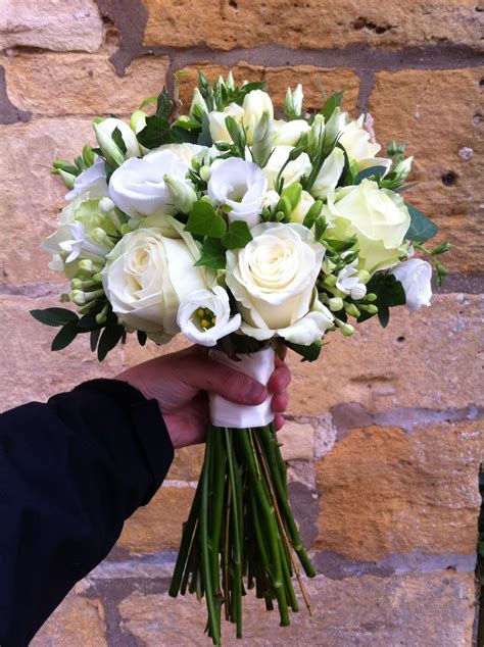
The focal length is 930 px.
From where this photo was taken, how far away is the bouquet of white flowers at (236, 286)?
53.1 centimetres
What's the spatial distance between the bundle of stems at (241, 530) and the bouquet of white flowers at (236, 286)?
20.0 centimetres
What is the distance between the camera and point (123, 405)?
64.5 centimetres
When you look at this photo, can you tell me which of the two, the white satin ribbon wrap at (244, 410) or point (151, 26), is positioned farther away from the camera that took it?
point (151, 26)
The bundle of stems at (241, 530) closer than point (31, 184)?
yep
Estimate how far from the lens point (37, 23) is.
74.2 centimetres
